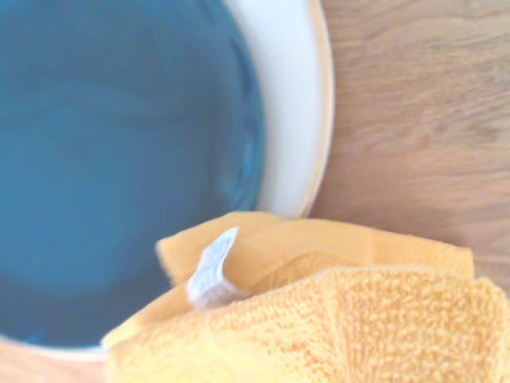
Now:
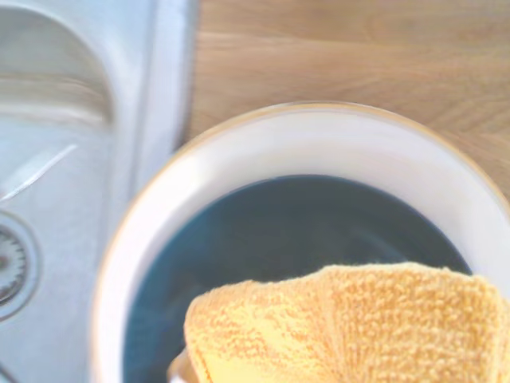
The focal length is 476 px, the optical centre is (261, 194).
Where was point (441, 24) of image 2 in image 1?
out of view
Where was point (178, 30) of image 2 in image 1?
out of view
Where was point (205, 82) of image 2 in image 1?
out of view
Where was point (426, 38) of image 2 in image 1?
out of view
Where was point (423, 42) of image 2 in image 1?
out of view
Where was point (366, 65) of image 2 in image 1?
out of view
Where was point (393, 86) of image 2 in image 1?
out of view
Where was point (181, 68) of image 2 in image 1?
out of view
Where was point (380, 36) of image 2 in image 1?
out of view
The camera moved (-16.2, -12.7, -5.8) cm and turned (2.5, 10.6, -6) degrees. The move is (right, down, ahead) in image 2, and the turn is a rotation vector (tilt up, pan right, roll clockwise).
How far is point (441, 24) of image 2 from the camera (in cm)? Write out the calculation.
In image 1: out of view, so can't triangulate
Estimated depth ≈ 30.3 cm
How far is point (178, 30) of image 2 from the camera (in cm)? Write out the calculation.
In image 1: out of view, so can't triangulate
Estimated depth ≈ 30.9 cm
